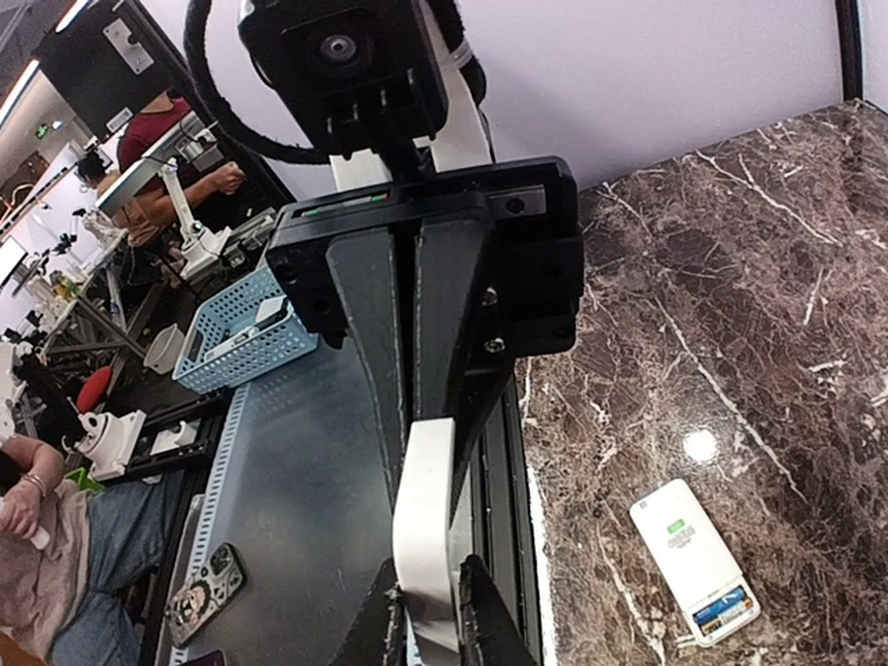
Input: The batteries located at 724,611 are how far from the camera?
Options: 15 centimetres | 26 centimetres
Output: 26 centimetres
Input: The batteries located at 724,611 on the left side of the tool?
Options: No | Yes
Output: No
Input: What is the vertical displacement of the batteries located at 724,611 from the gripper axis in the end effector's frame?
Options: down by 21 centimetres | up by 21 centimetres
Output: down by 21 centimetres
